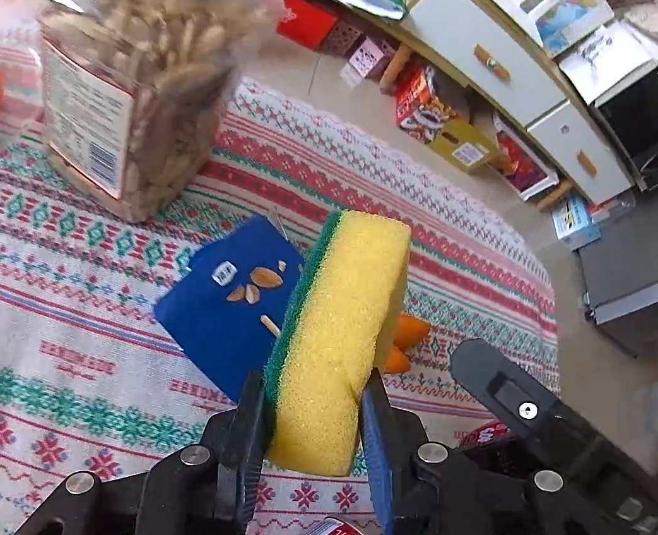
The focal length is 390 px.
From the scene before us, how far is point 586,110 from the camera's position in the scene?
890 mm

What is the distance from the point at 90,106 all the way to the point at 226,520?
162mm

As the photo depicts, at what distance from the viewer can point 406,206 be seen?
0.335 meters

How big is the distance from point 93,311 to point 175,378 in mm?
56

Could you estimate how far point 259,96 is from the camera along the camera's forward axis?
287 millimetres

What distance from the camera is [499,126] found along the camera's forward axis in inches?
41.86

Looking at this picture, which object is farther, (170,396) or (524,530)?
(170,396)

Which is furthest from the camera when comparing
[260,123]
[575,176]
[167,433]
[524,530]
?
[575,176]

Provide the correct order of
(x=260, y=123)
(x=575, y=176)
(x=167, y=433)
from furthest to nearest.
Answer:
(x=575, y=176)
(x=260, y=123)
(x=167, y=433)

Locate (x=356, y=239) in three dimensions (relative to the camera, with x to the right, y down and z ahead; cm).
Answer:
(1.0, -1.0, 13.7)

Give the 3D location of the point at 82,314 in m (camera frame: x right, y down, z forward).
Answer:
(-0.126, 0.023, 0.169)

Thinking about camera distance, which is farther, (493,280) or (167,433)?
(493,280)

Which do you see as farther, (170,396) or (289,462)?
(170,396)

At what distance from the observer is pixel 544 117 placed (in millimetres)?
953

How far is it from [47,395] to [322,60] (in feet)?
3.351

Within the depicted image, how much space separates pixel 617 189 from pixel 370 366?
4.829 feet

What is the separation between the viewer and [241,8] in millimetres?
133

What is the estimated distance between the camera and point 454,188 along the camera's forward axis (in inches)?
15.70

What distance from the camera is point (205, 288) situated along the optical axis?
0.600 ft

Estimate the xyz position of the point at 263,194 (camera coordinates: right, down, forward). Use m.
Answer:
(-0.044, -0.049, 0.255)

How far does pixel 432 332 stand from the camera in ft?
0.981

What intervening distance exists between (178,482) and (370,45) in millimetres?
1093
